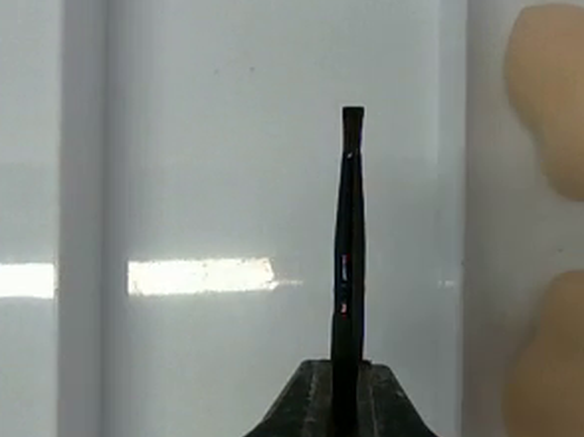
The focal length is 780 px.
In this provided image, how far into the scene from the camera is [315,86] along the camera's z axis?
9.09 inches

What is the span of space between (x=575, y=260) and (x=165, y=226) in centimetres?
12.0

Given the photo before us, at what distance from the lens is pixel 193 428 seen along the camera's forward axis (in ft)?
0.74

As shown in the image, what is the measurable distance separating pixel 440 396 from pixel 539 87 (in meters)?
0.09

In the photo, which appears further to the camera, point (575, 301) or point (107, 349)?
point (107, 349)

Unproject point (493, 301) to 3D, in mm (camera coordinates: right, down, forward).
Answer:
(59, 24, 224)

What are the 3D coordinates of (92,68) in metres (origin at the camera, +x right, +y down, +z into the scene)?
(-0.058, -0.043, 0.233)

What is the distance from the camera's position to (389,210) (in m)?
0.23

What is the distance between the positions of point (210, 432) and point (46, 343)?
54 mm

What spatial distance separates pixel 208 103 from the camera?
23.2 centimetres

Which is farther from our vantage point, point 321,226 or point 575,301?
point 321,226

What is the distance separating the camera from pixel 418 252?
22.6cm

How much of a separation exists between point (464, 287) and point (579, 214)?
0.132ft

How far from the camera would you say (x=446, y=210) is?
8.90 inches

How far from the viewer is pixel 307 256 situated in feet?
0.75

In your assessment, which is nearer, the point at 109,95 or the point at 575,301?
the point at 575,301

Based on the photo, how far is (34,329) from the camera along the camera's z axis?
23.0 centimetres
